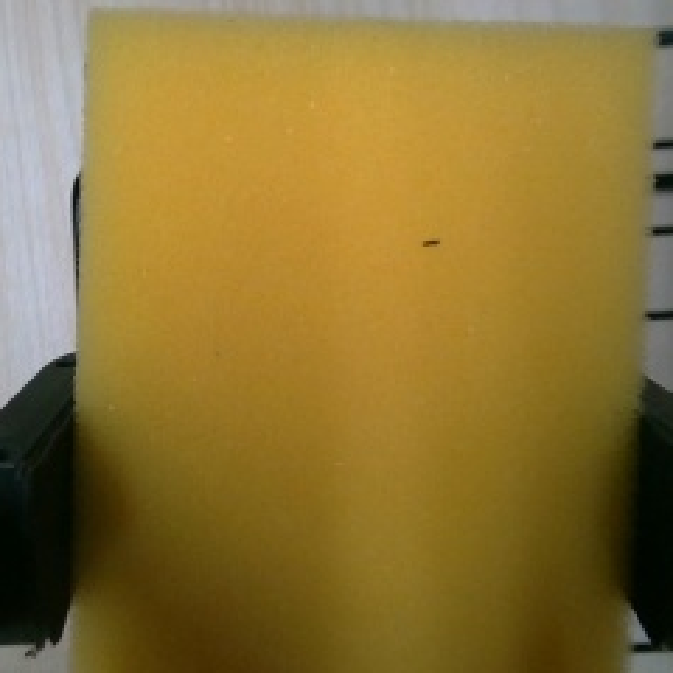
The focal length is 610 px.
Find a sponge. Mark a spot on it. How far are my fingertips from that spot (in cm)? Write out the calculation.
Where the fingertips would meet: at (318, 383), depth ~ 11.2 cm
Sponge: at (365, 349), depth ~ 7.5 cm
Forward = object depth - fingertip depth = 7.5 - 11.2 = -3.7 cm
Right of the fingertips ~ 0.3 cm
Down from the fingertips ~ -0.7 cm
Total distance = sqrt(forward**2 + right**2 + down**2) = sqrt((-3.7)**2 + 0.3**2 + (-0.7)**2) = 3.8 cm
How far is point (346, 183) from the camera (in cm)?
7.3
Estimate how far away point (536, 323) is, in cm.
7.5
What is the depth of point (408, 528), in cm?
7.6
